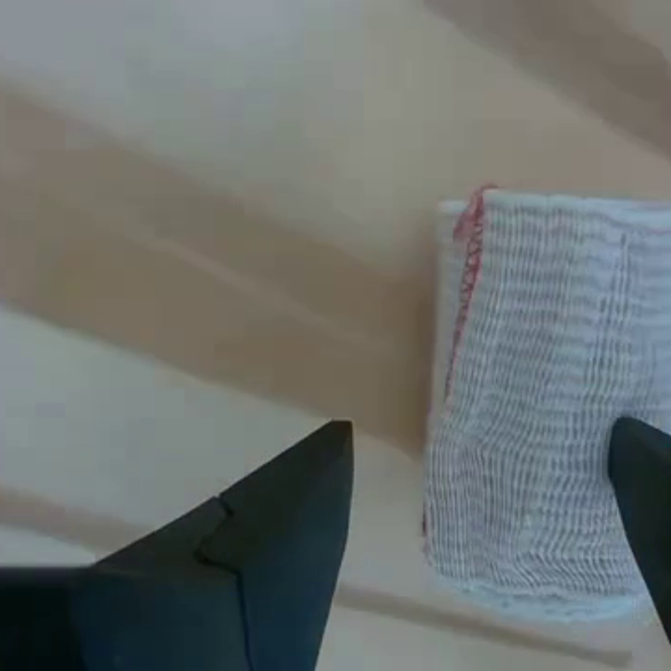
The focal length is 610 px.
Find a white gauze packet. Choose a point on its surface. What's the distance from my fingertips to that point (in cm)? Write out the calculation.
Where the fingertips would meet: at (485, 442), depth ≈ 10.9 cm
White gauze packet: at (561, 403), depth ≈ 10.8 cm
Ahead = object depth - fingertip depth = 10.8 - 10.9 = -0.1 cm
Right of the fingertips ≈ 1.3 cm
Down from the fingertips ≈ -0.7 cm
Distance = √(ahead² + right² + down²) = √((-0.1)² + 1.3² + (-0.7)²) = 1.5 cm
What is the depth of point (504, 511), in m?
0.112
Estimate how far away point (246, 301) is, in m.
0.132
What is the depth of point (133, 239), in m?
0.123
